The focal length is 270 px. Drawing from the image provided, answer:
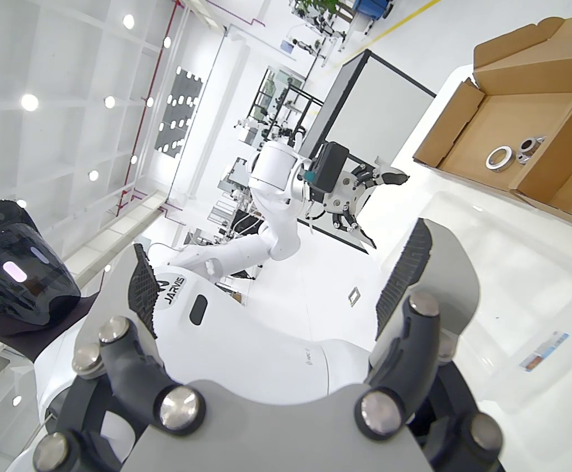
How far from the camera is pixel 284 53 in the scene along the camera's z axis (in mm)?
5250

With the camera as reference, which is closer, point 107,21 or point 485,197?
point 485,197

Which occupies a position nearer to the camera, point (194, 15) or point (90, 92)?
point (90, 92)

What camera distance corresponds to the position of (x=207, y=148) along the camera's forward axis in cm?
573.8

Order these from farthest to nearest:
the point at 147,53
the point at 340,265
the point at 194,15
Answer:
the point at 194,15
the point at 147,53
the point at 340,265

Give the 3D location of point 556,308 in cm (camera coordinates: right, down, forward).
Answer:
(35.2, 9.6, 32.7)

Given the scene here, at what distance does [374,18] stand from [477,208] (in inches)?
210.29

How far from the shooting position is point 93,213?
5.018 metres

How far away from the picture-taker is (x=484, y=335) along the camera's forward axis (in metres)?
0.404

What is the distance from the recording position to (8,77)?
262.6 centimetres

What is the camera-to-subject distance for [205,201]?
6.065m

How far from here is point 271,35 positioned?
5.139m

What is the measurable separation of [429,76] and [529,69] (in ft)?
7.546

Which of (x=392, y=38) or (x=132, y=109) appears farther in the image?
(x=132, y=109)

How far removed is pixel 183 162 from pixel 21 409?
4958 mm

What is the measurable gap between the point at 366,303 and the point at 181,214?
5.171 meters

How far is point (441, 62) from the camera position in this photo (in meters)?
2.173

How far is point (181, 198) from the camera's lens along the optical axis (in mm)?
6076

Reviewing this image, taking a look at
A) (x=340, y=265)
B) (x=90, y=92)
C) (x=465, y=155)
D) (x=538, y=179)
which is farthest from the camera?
(x=90, y=92)

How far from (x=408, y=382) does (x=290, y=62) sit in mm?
6347

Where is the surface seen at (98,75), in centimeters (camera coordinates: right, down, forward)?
(-283.6, -240.4, 379.0)

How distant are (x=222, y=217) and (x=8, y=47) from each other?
3674 mm

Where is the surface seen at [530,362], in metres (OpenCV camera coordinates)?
(0.319, 0.166, 0.332)
